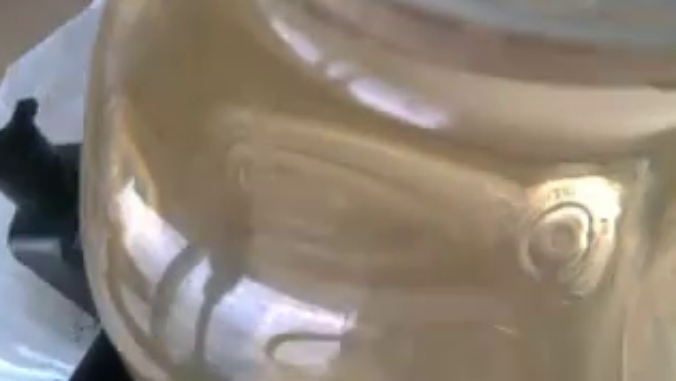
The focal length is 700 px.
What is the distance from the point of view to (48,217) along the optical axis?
32.9 centimetres

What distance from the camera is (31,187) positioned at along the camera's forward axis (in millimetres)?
320

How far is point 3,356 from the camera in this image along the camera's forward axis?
1.003 ft

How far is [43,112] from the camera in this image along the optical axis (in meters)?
0.44

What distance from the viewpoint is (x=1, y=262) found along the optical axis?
0.37 m
